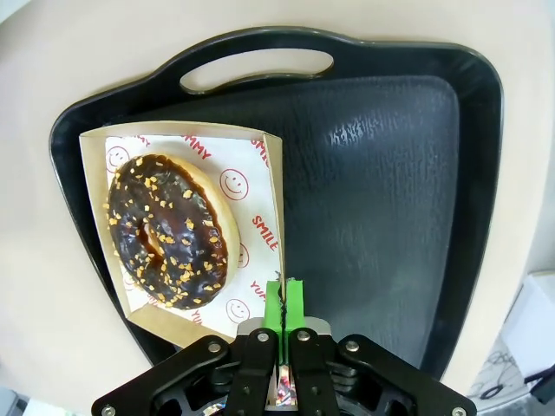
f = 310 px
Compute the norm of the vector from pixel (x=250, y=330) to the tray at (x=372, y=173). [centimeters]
13.1 cm

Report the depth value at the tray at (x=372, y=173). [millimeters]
195 mm

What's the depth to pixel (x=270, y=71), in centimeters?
16.6 cm

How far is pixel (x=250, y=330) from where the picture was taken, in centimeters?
10.9 cm

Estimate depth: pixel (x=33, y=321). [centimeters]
29.5 cm

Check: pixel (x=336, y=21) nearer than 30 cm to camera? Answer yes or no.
Yes

